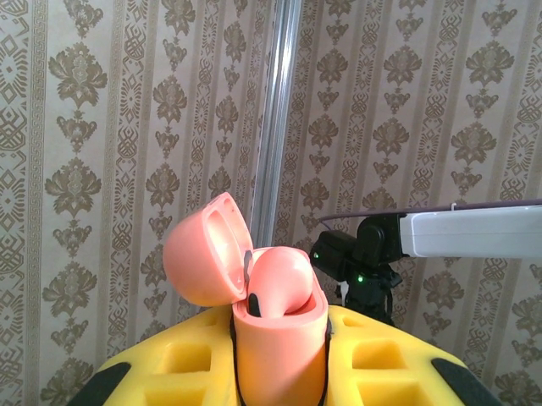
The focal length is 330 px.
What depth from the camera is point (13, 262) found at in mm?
366

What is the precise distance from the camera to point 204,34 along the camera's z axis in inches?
21.55

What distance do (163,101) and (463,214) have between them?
442 millimetres

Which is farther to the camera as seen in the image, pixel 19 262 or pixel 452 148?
pixel 452 148

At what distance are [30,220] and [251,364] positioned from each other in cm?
41.1

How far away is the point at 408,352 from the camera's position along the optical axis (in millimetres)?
65

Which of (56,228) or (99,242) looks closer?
(56,228)

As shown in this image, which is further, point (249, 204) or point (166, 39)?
point (249, 204)

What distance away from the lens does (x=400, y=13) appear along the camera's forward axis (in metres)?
0.617

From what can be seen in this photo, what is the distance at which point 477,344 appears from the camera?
1.906ft

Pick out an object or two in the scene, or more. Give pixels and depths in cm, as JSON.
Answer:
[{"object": "orange-pink charging case", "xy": [279, 338], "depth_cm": 6.4}]

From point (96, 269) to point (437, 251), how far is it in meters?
0.452

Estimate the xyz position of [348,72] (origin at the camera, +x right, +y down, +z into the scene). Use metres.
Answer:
(0.153, -0.269, 0.673)

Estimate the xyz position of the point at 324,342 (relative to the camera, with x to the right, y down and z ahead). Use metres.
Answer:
(0.011, 0.030, 0.072)

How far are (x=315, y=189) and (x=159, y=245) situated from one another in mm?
347

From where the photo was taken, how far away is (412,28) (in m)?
0.608

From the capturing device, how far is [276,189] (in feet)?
2.511

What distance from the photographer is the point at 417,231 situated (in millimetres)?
415
